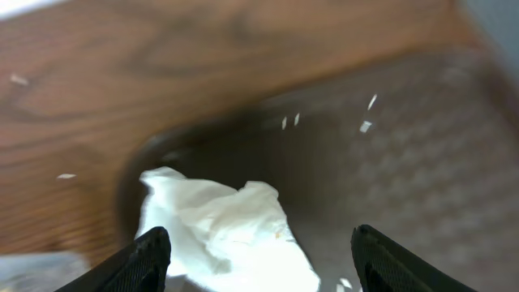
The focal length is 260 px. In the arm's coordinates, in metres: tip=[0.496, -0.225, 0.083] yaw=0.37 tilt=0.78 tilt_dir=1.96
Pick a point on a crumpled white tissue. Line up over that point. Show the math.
Crumpled white tissue: at (219, 231)
Going straight down, the gripper lands at: (261, 237)
Offset right in the image ≈ -0.023 m
Offset up in the image ≈ 0.004 m
Image right, in the arm's axes = (cos(yaw), sin(yaw)) = (cos(0.37), sin(0.37)) = (0.932, 0.362)
Image up, in the arm's axes = (-sin(yaw), cos(yaw)) = (-0.362, 0.932)
Move = offset right · image right + offset up · image up = -0.023 · (0.932, 0.362) + 0.004 · (-0.362, 0.932) = (-0.023, -0.005) m
New position = tip + move = (0.496, -0.225) + (-0.023, -0.005) = (0.473, -0.230) m
Distance to move = √((-0.023)² + (-0.005)²) = 0.024 m
Lined up already (within 0.02 m)? 0.024 ≥ 0.02, so no
